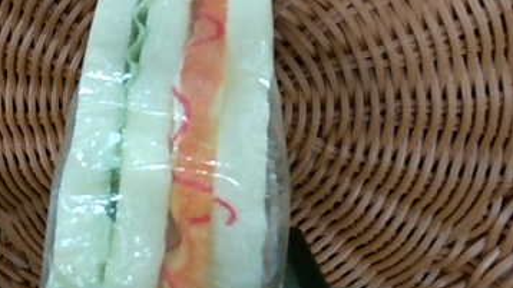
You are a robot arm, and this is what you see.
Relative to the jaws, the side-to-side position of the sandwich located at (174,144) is 1.1 centimeters to the right.
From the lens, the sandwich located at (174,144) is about 13.3 centimeters away.
